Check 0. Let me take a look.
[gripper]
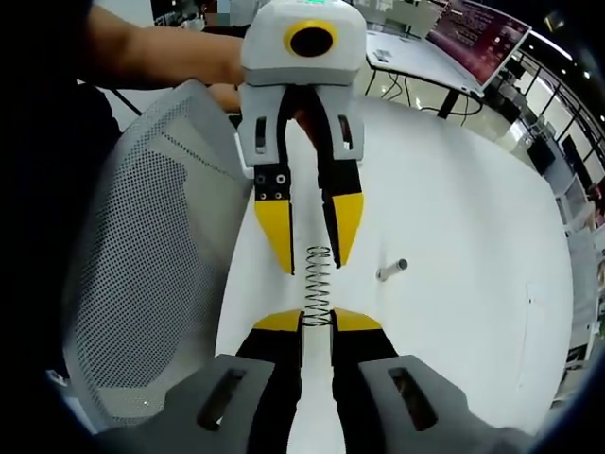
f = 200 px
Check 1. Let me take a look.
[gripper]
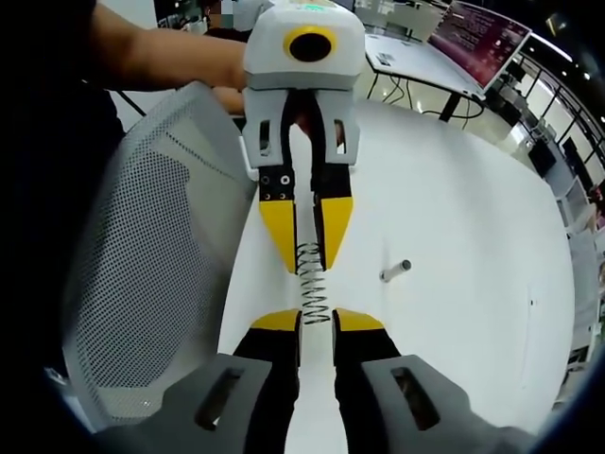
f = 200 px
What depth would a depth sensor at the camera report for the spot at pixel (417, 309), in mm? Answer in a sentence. The spot at pixel (417, 309) sits about 212 millimeters away.
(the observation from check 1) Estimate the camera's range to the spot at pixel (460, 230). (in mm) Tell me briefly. 264 millimeters or so.
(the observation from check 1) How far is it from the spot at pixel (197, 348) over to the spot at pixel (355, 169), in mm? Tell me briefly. Approximately 353 millimeters.
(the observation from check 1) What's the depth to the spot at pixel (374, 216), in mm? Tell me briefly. About 270 millimeters from the camera.
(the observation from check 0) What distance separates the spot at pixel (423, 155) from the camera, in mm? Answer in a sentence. The depth is 332 millimeters.
